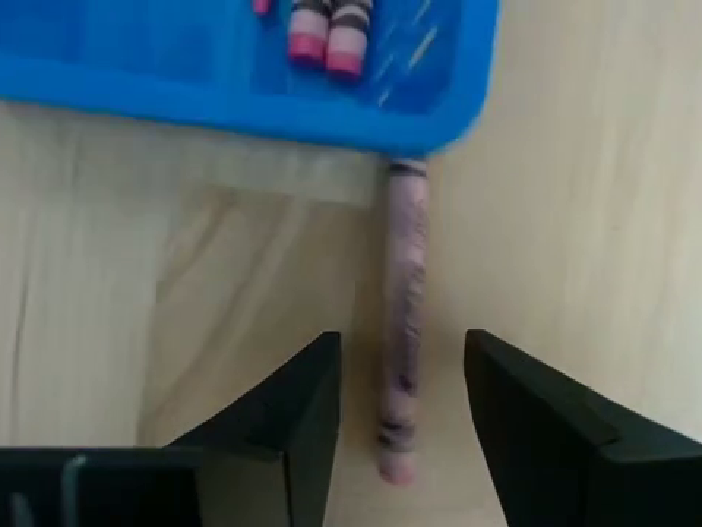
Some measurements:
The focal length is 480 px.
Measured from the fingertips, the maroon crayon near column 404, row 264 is 2 centimeters away.
